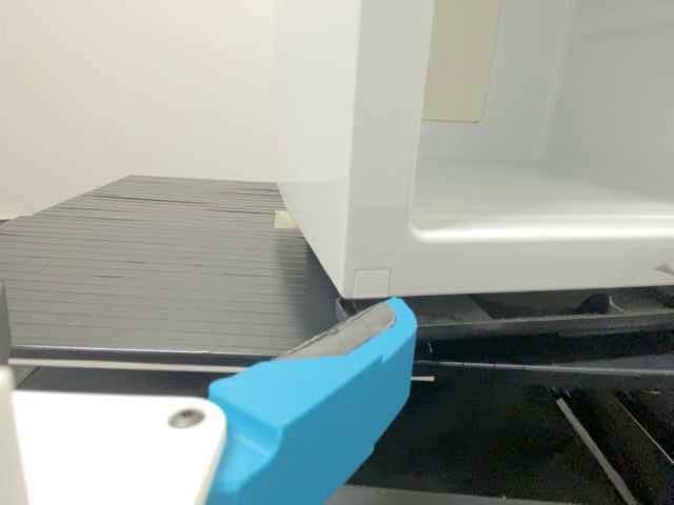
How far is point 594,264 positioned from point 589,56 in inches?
12.29

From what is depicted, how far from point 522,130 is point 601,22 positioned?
0.12m

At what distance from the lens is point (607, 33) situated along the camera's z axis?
454mm

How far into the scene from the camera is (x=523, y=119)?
53.0 cm

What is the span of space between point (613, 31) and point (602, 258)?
30.0cm

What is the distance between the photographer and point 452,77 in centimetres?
49.5

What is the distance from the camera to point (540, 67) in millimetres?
513

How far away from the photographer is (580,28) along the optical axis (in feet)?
1.60

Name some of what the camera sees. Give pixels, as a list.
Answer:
- incubator [390, 158]

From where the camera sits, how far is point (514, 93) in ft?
1.71

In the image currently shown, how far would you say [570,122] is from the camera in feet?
1.66

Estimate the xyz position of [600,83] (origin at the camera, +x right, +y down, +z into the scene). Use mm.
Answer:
(257, -164, 464)

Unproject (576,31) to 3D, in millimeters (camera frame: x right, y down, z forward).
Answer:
(248, -228, 492)

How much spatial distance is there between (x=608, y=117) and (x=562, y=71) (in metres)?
0.09

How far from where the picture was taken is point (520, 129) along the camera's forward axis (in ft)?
1.75
